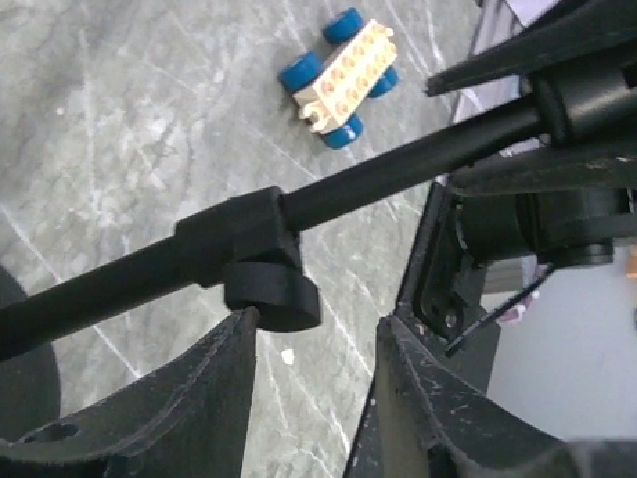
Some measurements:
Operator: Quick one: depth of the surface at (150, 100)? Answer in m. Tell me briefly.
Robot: The camera sees the surface at (150, 100) at a depth of 0.326 m.
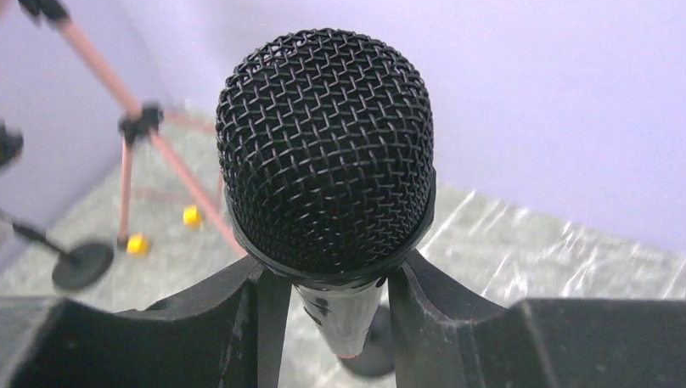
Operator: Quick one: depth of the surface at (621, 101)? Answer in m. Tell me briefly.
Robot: The camera sees the surface at (621, 101) at a depth of 0.416 m.
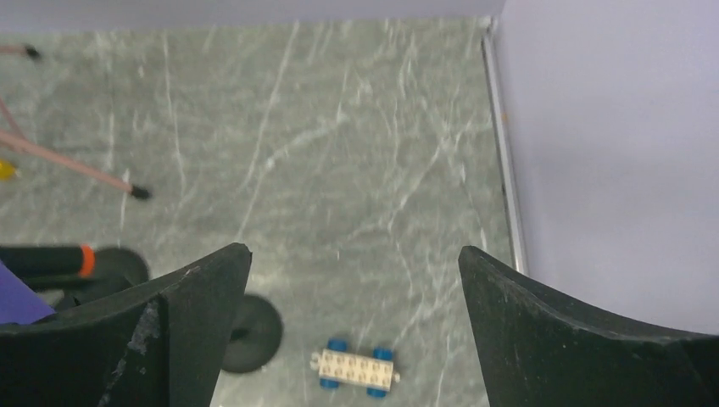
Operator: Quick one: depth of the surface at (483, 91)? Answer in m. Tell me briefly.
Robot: The camera sees the surface at (483, 91) at a depth of 0.629 m.
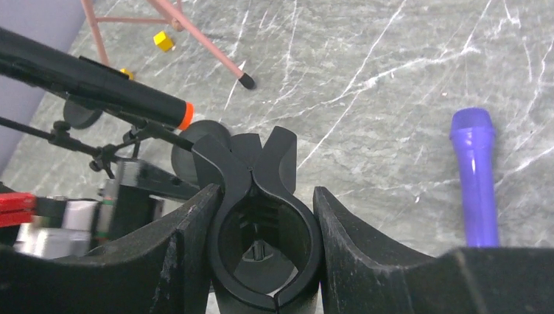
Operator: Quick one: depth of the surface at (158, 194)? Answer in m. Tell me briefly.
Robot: The camera sees the surface at (158, 194) at a depth of 0.256 m.
